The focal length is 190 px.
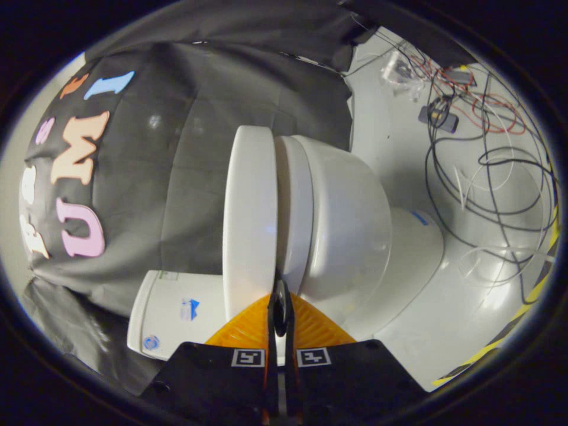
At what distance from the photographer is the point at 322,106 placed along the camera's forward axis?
2.184 ft

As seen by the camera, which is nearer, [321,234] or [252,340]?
[252,340]

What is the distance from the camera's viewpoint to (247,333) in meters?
0.09

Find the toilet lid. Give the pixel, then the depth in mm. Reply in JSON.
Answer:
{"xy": [249, 219], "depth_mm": 138}

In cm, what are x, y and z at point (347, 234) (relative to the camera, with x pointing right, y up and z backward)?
(5.3, -2.0, -15.6)

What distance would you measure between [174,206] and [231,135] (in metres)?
0.36

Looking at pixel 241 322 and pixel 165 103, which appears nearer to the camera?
pixel 241 322

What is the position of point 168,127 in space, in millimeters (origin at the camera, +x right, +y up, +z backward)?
(-436, 377, -571)

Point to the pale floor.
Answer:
[433, 331]

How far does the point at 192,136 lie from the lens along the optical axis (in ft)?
2.00

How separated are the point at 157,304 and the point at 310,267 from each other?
0.45 m

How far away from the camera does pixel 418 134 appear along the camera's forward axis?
0.40 metres

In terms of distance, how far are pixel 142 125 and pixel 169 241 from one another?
1.795ft

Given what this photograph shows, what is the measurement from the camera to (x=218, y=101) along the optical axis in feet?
1.97

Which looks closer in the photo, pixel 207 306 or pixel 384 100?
pixel 207 306

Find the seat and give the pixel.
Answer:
(294,206)

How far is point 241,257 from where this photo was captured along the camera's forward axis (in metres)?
0.13

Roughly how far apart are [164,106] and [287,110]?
496mm

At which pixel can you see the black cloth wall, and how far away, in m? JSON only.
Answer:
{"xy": [173, 165], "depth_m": 0.610}

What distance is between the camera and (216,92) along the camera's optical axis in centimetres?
58.9

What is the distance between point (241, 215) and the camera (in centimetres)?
13.8
